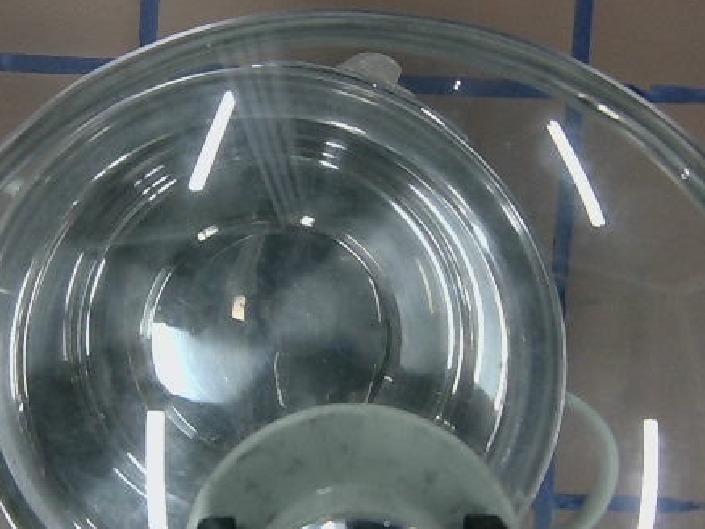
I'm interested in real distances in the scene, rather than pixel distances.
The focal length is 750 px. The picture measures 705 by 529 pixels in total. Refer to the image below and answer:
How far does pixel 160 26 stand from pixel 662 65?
28.2 centimetres

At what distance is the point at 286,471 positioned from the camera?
5.88 inches

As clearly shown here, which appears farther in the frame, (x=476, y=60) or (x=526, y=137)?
(x=526, y=137)

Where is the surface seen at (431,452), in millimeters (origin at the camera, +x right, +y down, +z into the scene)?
(16, 38, 153)

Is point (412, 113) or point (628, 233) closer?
point (412, 113)

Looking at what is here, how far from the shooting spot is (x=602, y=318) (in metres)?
0.439

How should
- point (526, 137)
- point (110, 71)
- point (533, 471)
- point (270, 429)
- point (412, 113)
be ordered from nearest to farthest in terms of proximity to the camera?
point (270, 429) → point (110, 71) → point (412, 113) → point (533, 471) → point (526, 137)

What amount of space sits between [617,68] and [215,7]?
0.227m

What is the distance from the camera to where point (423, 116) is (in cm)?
22.6

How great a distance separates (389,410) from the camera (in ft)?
0.510

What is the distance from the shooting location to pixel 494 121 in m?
0.428

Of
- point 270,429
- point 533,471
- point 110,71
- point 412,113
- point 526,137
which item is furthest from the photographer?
point 526,137

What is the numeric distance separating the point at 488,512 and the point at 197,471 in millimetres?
182

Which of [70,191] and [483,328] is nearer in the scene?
[70,191]

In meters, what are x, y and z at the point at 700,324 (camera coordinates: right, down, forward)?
(0.201, 0.035, 0.444)

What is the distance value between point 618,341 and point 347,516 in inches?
13.48

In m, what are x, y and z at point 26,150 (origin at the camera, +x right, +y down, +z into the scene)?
(-0.084, -0.030, 0.188)

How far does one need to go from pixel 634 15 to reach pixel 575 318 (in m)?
0.173

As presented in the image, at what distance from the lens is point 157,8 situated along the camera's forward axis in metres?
0.409

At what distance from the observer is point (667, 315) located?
442 millimetres

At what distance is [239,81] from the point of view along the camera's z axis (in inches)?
7.93

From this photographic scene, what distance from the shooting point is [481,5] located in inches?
16.70

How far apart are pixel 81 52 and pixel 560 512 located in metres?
0.380
